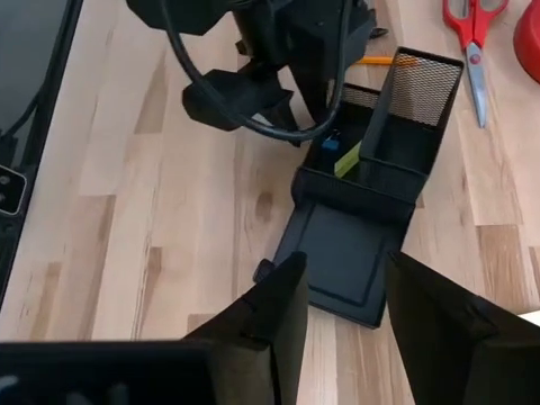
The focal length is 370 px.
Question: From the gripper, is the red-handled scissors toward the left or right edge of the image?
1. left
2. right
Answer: 2. right

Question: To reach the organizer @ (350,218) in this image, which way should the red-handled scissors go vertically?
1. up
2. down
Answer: 2. down

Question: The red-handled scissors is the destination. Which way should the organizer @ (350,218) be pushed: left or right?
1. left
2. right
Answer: 2. right

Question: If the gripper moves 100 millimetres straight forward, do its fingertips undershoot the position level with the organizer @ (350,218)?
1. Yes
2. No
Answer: 1. Yes

